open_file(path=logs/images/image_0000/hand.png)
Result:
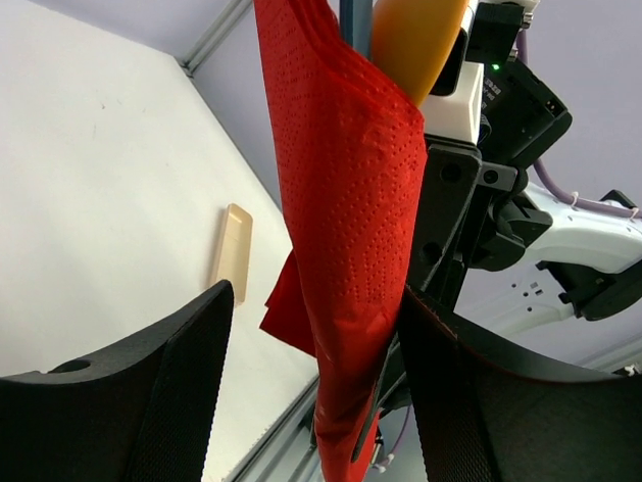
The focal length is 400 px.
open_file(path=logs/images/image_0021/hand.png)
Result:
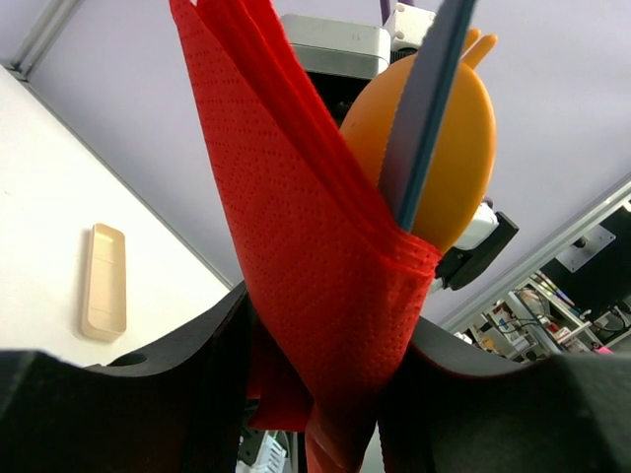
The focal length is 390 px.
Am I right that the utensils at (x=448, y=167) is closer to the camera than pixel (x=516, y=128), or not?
yep
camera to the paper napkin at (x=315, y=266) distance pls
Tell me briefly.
About 7.8cm.
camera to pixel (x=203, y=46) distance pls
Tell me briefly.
Its depth is about 7.1cm.
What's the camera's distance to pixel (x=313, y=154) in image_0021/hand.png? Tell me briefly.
It's about 6.9cm away.
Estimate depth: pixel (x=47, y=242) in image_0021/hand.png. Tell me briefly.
The camera is 50.3cm from pixel (x=47, y=242) in image_0021/hand.png.
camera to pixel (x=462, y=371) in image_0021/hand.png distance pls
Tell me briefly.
Approximately 6.2cm.
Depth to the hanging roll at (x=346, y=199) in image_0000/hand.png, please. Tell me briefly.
Roughly 7.9cm.
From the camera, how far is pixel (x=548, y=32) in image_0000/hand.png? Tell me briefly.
It's roughly 68.0cm from the lens.
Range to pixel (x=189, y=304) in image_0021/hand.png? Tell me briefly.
Roughly 64.0cm from the viewpoint.
